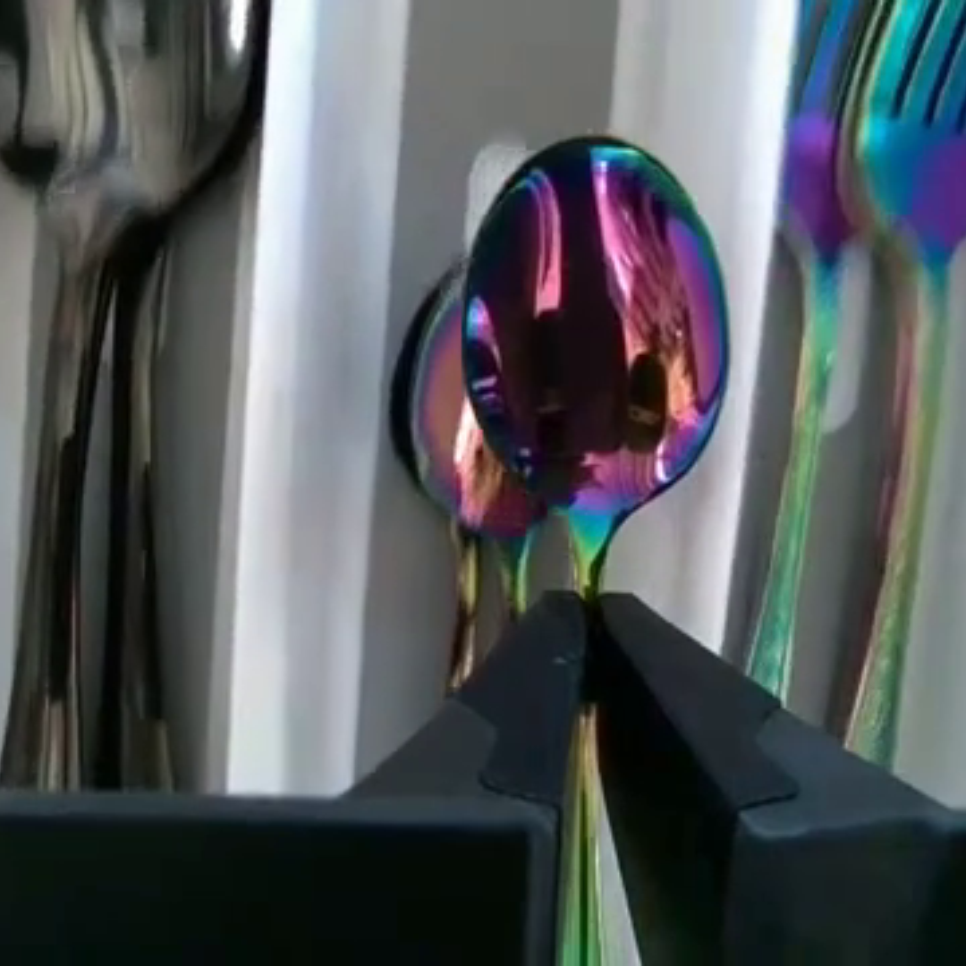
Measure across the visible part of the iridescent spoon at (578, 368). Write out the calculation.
Real span ≈ 3.0 cm
Edges: (465, 368), (725, 368)
Span in pixels = 725 - 465 = 260 px
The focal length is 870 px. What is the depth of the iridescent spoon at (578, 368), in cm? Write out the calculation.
Distance from the camera = focal length * real span / span in pixels = 870 * 3.0 / 260 = 10.0 cm
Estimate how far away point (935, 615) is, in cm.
14.9
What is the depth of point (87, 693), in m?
0.131
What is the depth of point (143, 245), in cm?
12.9
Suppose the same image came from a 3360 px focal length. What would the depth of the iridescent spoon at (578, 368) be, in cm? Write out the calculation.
Distance from the camera = focal length * real span / span in pixels = 3360 * 3.0 / 260 = 38.8 cm
